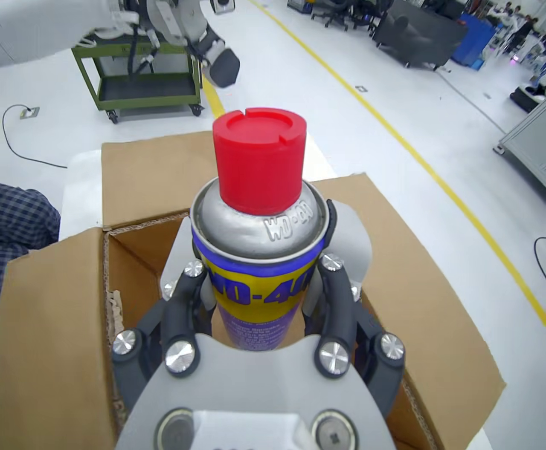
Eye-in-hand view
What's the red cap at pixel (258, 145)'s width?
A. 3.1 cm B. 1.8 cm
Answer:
A.
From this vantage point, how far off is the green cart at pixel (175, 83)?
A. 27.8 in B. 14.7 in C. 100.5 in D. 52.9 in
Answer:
D.
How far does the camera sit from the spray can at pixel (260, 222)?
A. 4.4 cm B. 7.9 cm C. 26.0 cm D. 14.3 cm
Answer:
B.
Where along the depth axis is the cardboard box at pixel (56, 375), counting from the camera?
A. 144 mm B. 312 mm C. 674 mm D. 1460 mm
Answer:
A.
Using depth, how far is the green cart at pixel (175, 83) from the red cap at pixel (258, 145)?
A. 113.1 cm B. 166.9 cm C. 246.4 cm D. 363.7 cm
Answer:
B.
